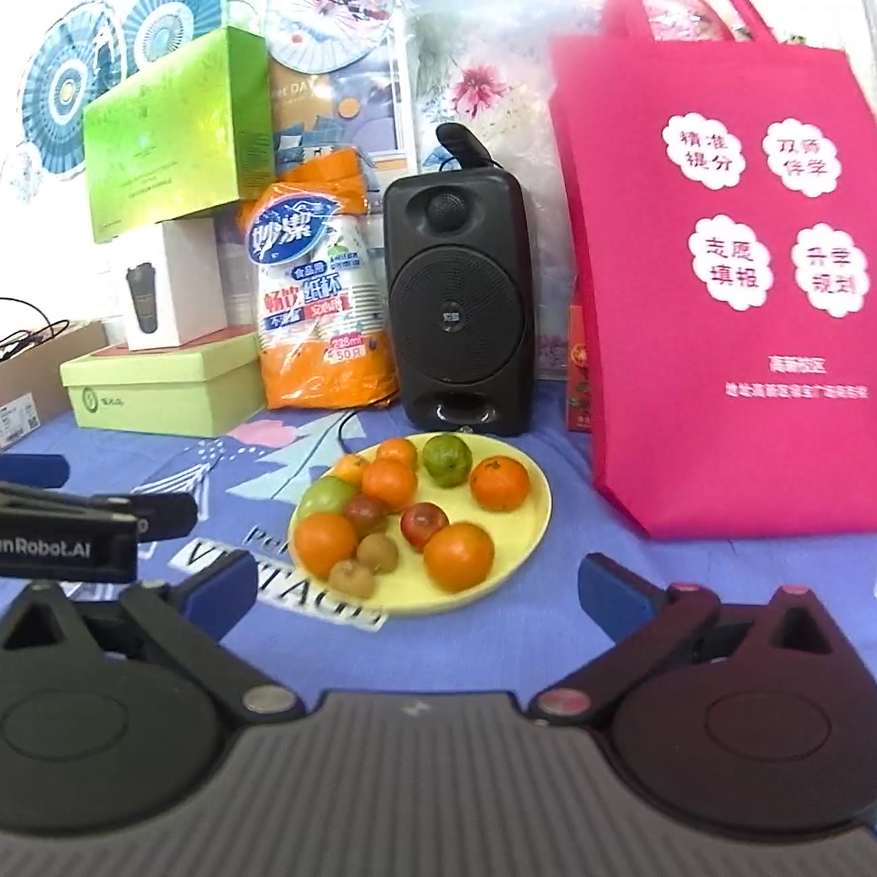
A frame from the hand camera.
Does the crowded orange at pixel (459,556) fit in 2 cm of space side to side? Yes or no? no
If I drew a straight line from the yellow plate at pixel (535,523) to the crowded orange at pixel (459,556), how long would it be? Report lengths in centimeters. Just the number. 7.7
